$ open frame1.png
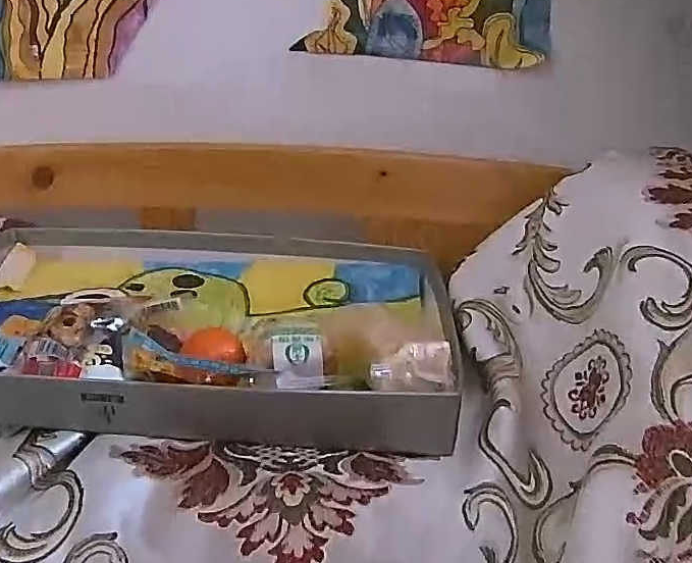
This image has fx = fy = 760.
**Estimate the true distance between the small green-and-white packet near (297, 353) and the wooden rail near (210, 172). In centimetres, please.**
27.1 centimeters.

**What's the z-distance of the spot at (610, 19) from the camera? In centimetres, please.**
68.5 centimeters.

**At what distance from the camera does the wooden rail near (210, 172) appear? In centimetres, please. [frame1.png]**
62.5 centimeters.

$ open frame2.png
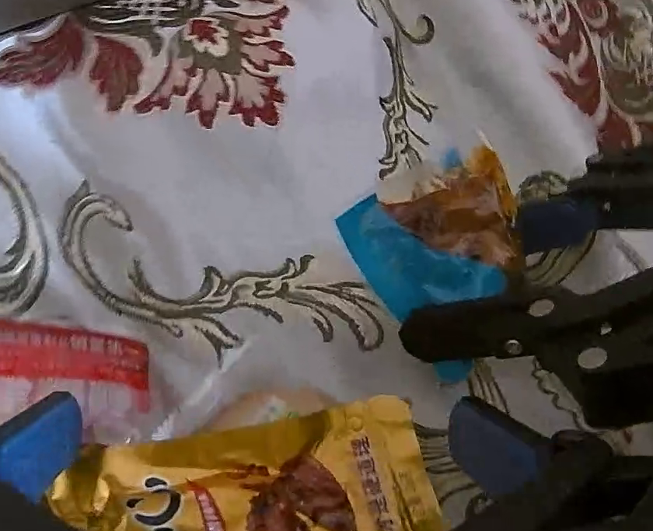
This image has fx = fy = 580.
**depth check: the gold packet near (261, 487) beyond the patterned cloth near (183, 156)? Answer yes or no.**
No.

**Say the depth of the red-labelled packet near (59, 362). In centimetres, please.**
16.0 centimeters.

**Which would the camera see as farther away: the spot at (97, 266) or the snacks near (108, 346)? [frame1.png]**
The spot at (97, 266).

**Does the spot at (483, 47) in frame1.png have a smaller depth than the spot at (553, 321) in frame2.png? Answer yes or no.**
No.

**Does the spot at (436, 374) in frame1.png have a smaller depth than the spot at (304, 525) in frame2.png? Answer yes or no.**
No.

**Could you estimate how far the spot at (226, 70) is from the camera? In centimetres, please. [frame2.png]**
22.6 centimeters.

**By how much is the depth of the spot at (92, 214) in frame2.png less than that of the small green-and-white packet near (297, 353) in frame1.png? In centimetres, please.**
21.9 centimeters.

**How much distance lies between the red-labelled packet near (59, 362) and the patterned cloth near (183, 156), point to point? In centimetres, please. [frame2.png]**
9.2 centimeters.

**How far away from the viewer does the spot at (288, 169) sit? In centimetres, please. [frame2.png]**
23.3 centimeters.

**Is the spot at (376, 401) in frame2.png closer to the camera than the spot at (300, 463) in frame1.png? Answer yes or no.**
Yes.

